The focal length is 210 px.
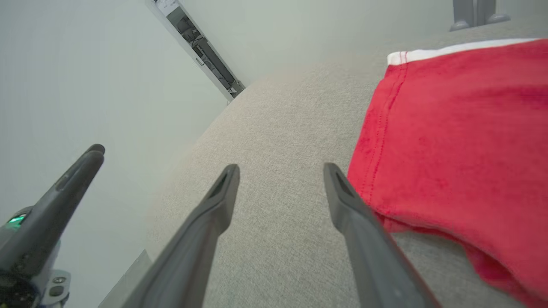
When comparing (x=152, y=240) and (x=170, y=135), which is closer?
(x=152, y=240)

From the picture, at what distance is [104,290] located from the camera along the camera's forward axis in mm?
799

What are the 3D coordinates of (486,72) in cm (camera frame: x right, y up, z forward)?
(14.1, 5.4, 13.3)

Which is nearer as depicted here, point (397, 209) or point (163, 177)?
point (397, 209)

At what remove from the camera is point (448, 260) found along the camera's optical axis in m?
0.125

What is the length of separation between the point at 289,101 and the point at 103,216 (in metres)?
0.853

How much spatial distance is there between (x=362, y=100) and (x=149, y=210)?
18.37 inches

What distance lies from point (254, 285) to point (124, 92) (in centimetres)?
84.6

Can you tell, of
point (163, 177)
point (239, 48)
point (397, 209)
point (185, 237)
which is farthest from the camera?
point (239, 48)

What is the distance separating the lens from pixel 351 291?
0.482 feet

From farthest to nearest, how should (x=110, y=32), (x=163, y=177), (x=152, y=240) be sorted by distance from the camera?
1. (x=163, y=177)
2. (x=110, y=32)
3. (x=152, y=240)

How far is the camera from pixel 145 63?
784 mm

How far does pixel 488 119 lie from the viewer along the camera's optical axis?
0.380ft

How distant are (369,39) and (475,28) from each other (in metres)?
0.420

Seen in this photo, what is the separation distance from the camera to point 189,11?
3.207 feet

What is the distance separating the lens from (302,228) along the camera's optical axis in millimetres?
198

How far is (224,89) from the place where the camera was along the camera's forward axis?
1.007 meters

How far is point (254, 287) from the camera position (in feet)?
0.641

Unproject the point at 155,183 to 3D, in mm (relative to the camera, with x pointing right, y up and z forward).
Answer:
(-495, -128, 877)

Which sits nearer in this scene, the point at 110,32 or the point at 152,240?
the point at 152,240

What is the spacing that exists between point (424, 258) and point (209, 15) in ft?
3.656

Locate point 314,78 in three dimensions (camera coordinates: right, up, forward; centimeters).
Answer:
(7.5, 13.6, 38.1)

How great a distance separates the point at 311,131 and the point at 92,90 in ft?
2.676
